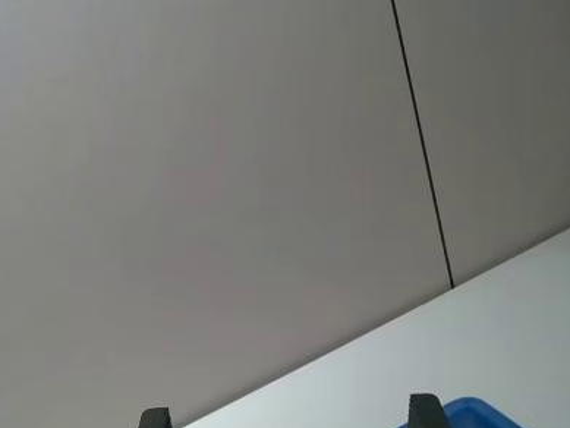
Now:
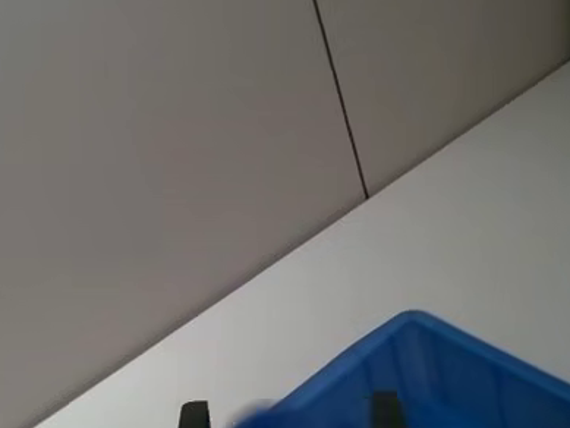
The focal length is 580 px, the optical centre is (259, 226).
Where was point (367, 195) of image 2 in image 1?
[452, 284]
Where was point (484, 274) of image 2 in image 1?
[556, 375]
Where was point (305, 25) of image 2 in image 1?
[403, 125]
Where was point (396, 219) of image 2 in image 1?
[476, 311]
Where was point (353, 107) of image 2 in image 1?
[444, 201]
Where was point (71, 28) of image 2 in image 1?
[198, 118]
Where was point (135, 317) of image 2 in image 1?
[221, 371]
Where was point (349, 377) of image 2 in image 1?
out of view
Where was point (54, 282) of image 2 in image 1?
[156, 329]
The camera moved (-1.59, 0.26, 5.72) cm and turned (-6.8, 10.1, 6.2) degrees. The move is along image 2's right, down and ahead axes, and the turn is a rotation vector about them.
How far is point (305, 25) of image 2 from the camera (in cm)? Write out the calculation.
Same point in image 1: (403, 125)
Lens distortion: small
Without the rotation = (403, 125) rotated by (6.8, -10.1, -6.2) degrees = (285, 46)
Disparity in y = 46 − 25 = 21 px
Pixels from centre = 46 − 226 = -180 px
Depth = (focal length × move down − pixels from centre × move ahead) ÷ disparity = (580 × 0.26 − (-180) × 5.72) ÷ 21 = (150.8 − (-1029.6)) ÷ 21 = 1180.4 ÷ 21 = 56.2 cm
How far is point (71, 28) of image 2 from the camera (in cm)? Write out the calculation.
Same point in image 1: (198, 118)
Lens distortion: small
Without the rotation = (198, 118) rotated by (6.8, -10.1, -6.2) degrees = (72, 53)
Disparity in y = 53 − 28 = 25 px
Pixels from centre = 53 − 226 = -173 px
Depth = (focal length × move down − pixels from centre × move ahead) ÷ disparity = (580 × 0.26 − (-173) × 5.72) ÷ 25 = (150.8 − (-989.56)) ÷ 25 = 1140.36 ÷ 25 = 45.6 cm
